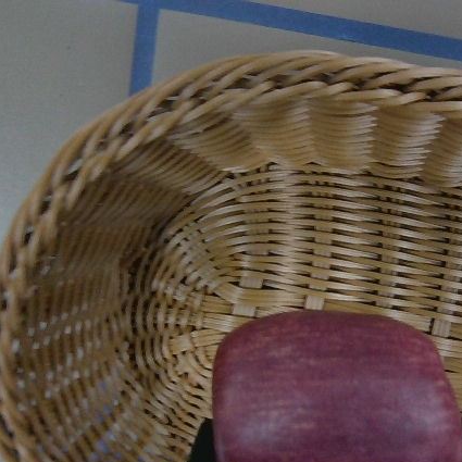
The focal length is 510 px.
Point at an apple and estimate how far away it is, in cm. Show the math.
Position in the image: (336, 423)
Endpoints: (213, 416), (460, 416)
Size in the image = 460 - 213 = 247 px
True size ≈ 7.1 cm
Distance = focal length * true size / size in the image = 510 * 7.1 / 247 = 14.7 cm
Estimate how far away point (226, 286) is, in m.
0.248
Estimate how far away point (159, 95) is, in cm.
17.8
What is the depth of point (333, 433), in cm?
14.2
